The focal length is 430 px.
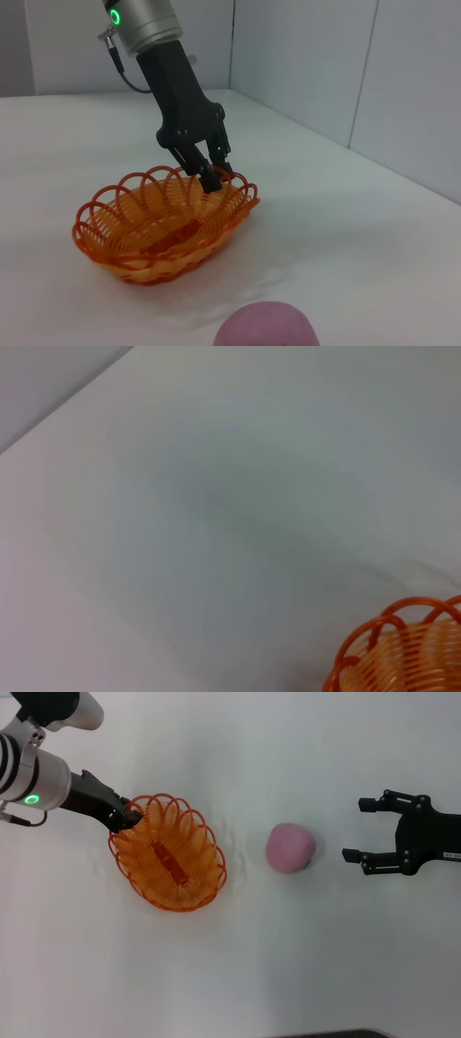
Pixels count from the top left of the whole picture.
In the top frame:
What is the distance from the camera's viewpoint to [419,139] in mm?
550

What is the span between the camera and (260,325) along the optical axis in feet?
0.810

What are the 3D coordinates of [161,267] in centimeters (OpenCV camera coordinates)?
(-5.4, 6.9, 32.2)

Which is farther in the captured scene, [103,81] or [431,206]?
[103,81]

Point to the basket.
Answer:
(144,242)

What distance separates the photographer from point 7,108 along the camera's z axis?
0.723 meters

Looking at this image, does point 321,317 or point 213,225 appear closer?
point 321,317

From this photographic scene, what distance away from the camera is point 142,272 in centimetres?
31.9

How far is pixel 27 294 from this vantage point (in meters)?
0.320

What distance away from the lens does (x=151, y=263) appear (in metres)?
0.315

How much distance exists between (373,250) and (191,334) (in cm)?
19.9

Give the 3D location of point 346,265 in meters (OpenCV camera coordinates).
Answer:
(0.098, 0.081, 0.385)

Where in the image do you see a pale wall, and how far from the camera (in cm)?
[346, 65], 64.9 cm

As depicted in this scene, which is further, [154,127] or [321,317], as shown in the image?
[154,127]

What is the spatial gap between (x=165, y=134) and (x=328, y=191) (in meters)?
0.236

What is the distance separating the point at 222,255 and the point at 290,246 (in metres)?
0.067

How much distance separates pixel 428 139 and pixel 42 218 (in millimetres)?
444

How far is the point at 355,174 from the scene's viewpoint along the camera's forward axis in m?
0.578

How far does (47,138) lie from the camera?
0.611 meters
